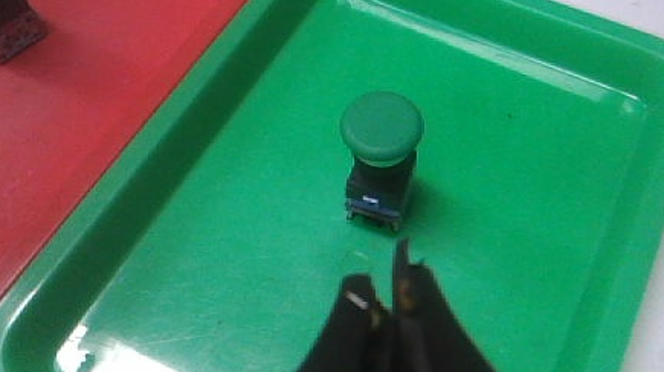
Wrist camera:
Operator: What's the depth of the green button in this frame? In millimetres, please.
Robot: 340mm.
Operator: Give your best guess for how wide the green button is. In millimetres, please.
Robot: 37mm.
